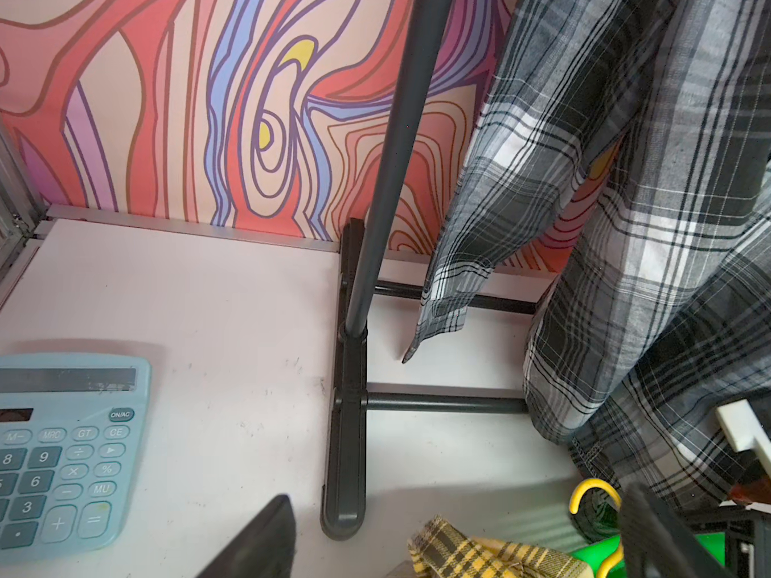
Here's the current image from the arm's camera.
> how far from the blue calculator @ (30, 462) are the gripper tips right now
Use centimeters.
39.0 centimeters
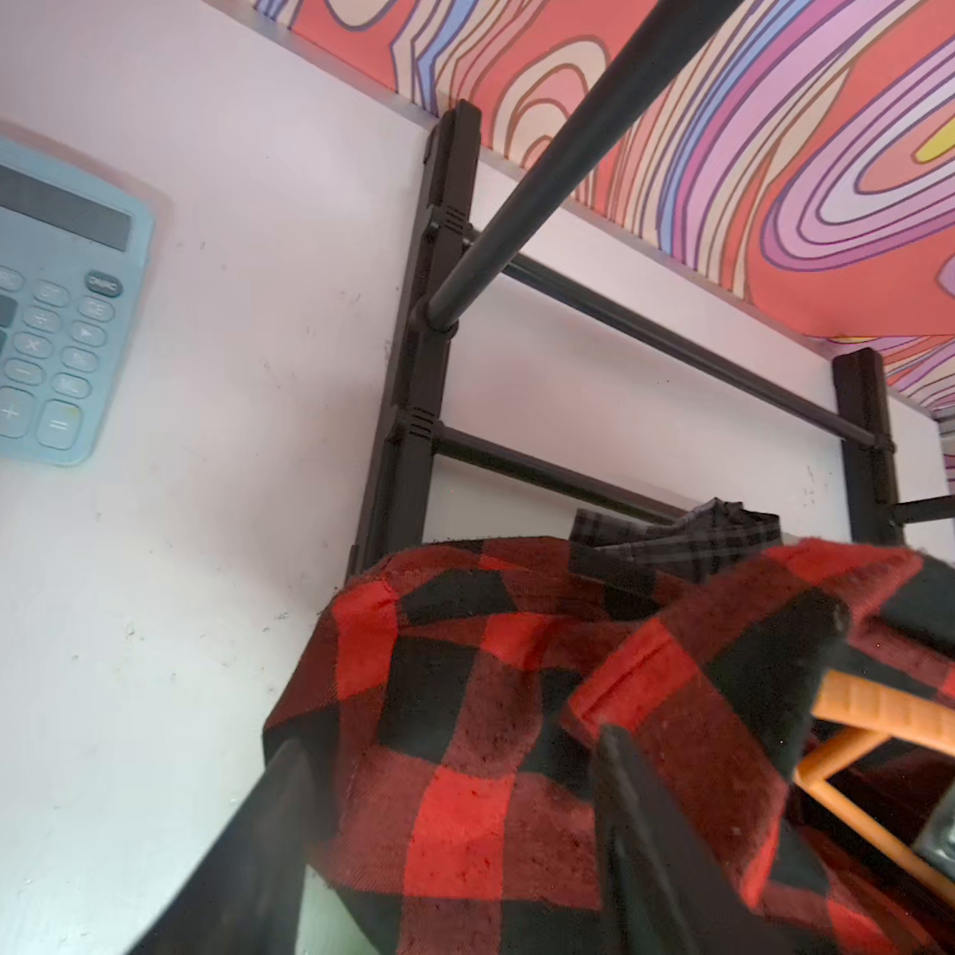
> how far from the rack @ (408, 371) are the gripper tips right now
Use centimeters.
29.0 centimeters
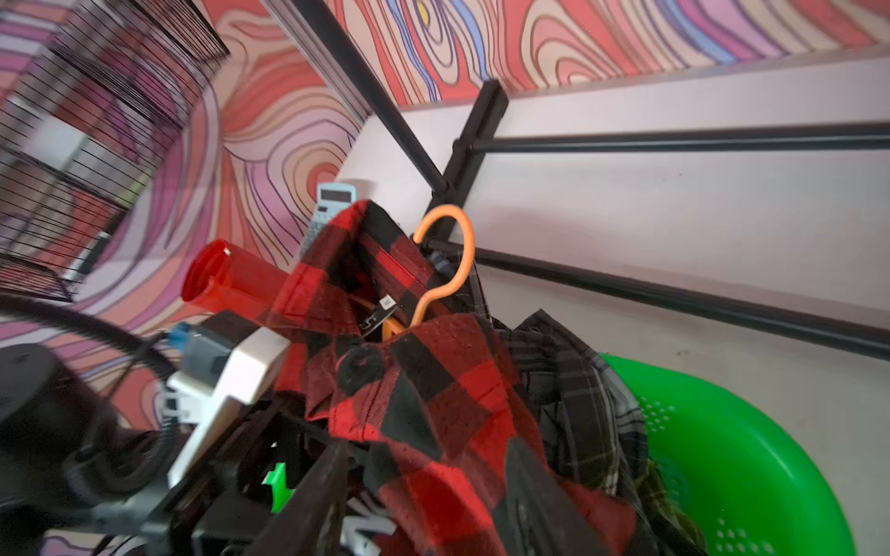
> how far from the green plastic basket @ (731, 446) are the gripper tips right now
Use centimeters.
19.3 centimeters
